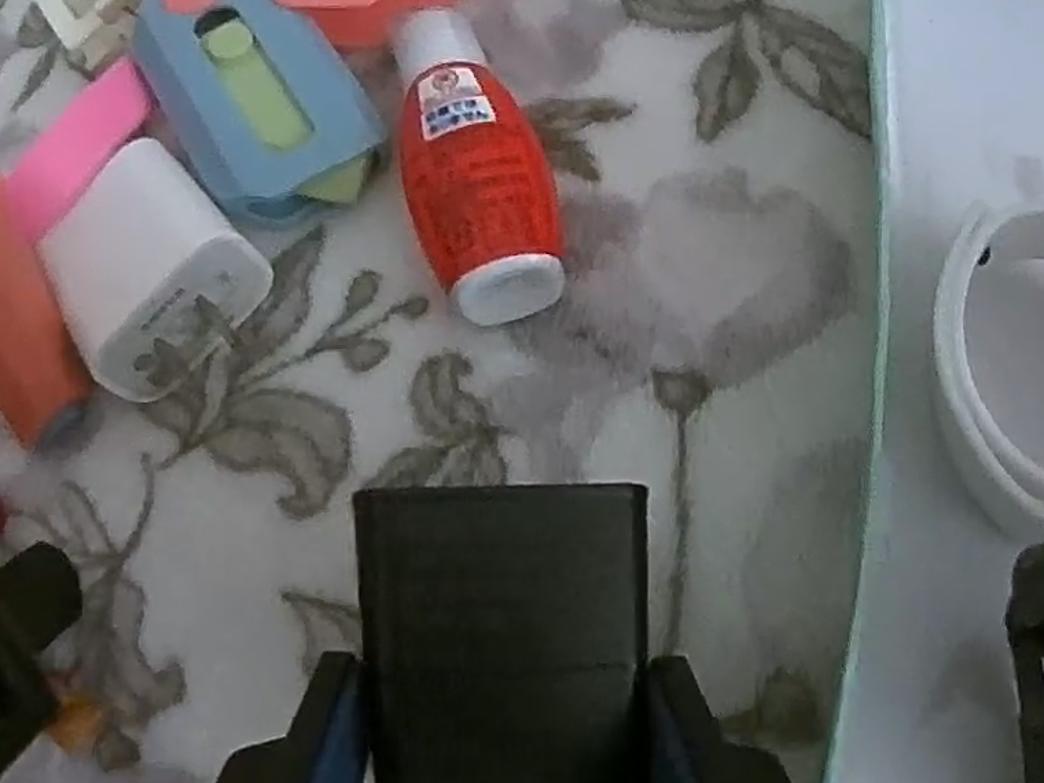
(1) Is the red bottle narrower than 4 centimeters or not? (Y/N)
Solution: Y.
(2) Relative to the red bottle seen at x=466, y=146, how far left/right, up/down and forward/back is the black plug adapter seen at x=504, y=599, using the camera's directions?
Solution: 0.6 centimeters right / 7.6 centimeters down / 4.3 centimeters back.
